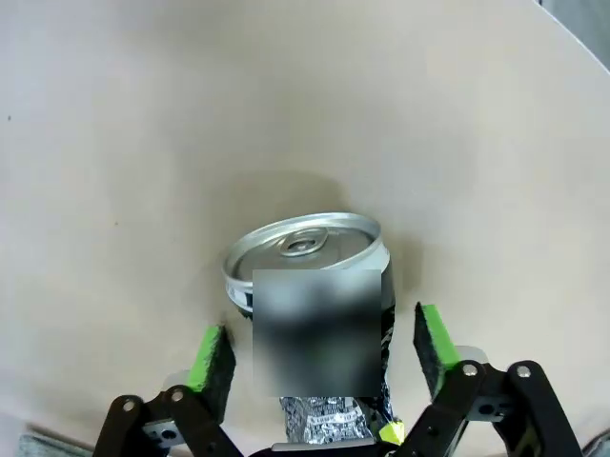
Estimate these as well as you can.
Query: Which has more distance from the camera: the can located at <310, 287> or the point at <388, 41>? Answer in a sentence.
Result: The point at <388, 41>, it's more distant.
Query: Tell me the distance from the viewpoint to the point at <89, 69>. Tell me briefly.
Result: 0.106 m.
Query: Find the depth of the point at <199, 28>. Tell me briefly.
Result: Maybe 0.107 m.
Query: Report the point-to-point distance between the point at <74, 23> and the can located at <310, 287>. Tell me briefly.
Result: Somewhere around 0.136 m.
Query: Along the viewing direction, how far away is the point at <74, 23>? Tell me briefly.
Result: 0.097 m or so.
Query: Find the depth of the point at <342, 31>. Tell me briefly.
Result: Estimated at 0.114 m.
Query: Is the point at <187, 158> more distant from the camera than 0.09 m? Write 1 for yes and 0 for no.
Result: 1
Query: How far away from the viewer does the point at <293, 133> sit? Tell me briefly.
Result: Maybe 0.126 m.
